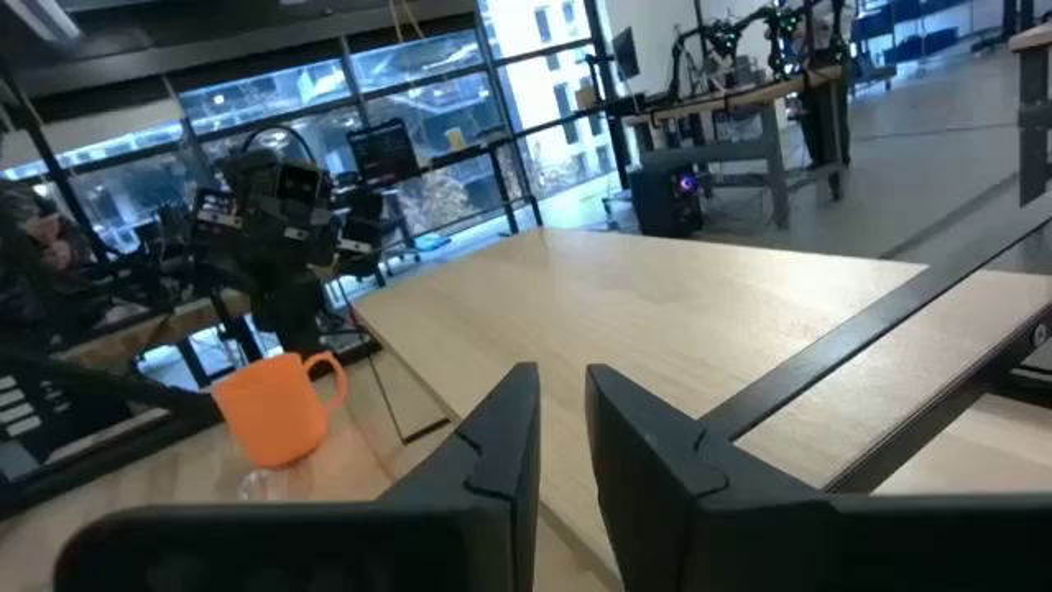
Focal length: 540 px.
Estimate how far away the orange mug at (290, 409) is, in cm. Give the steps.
Actual size ≈ 10.1 cm
Edges: (266, 360), (311, 450)
Size in pixels = √((311 − 266)² + (450 − 360)²) = 101 px
Distance from the camera = focal length × actual size / size in pixels = 540 × 10.1 / 101 = 54.0 cm
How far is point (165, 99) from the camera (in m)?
4.508
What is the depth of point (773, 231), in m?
3.377
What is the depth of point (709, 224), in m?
3.828
